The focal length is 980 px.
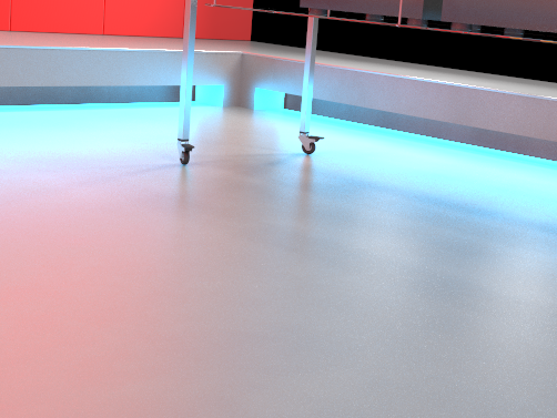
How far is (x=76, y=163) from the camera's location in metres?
2.86

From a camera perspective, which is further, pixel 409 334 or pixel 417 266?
pixel 417 266

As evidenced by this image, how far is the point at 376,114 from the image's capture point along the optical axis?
4.25m

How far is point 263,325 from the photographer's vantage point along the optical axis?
160 centimetres

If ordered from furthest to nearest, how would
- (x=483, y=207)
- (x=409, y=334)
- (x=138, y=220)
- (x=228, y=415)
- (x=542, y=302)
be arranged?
(x=483, y=207) → (x=138, y=220) → (x=542, y=302) → (x=409, y=334) → (x=228, y=415)

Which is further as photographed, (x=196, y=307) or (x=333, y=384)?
(x=196, y=307)

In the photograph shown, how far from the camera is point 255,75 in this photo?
4470 mm

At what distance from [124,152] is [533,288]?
158cm

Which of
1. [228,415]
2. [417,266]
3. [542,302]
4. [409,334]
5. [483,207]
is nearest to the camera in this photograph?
[228,415]

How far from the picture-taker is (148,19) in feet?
16.7

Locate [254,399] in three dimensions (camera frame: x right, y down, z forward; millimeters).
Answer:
(-30, 250, 1308)

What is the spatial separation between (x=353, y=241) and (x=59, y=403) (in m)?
1.04

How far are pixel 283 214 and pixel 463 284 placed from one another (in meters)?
0.62

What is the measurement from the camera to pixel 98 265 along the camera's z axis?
1871 millimetres

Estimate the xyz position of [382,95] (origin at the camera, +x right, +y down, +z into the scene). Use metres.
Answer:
(0.42, -0.46, 3.96)

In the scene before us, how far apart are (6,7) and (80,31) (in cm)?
40

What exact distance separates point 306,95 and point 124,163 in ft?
2.32

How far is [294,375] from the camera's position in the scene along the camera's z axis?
1399 mm

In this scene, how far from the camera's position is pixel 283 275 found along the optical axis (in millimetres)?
1888

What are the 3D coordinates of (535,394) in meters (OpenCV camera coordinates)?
(0.36, 0.26, 1.38)

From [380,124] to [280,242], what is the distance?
219 centimetres

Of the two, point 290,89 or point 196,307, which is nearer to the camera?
point 196,307

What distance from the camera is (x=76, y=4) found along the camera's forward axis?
4.78 metres
